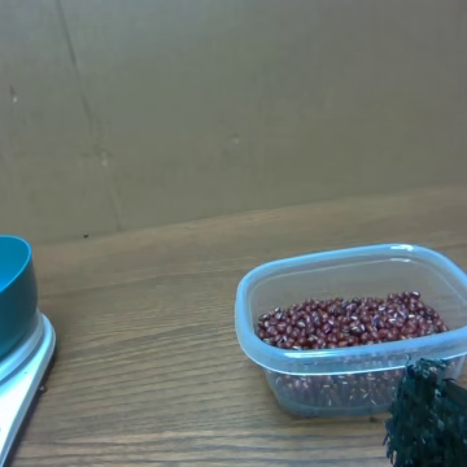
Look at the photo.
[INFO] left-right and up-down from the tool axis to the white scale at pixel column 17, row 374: left by 15.1 centimeters, down by 18.7 centimeters
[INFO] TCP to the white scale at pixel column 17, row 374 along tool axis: 20.1 centimeters
